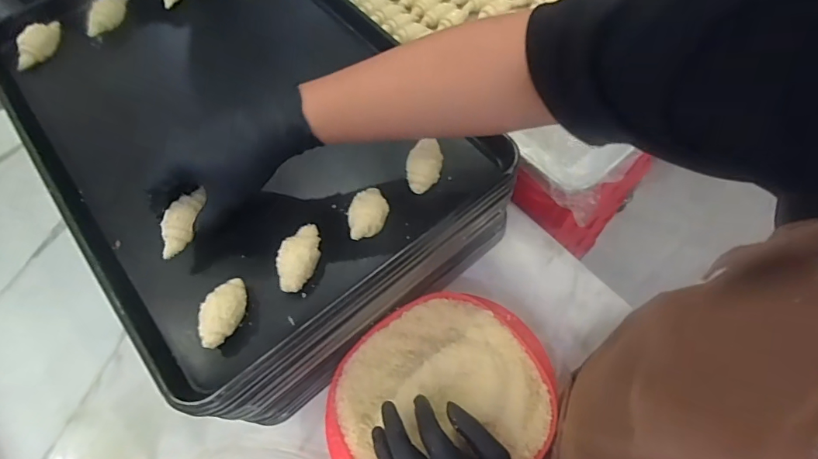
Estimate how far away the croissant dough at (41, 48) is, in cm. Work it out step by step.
Endpoints: (32, 23), (32, 66)
Real span: about 5.5 cm
Span in the image = 66 - 23 = 43 px
Focal length: about 460 px
Distance from the camera = focal length * real span / span in the image = 460 * 5.5 / 43 = 58.8 cm
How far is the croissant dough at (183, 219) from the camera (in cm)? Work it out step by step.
Endpoints: (195, 190), (170, 259)
Real span: about 6.9 cm
Span in the image = sqrt((195 - 170)^2 + (259 - 190)^2) = 73 px
Distance from the camera = focal length * real span / span in the image = 460 * 6.9 / 73 = 43.5 cm
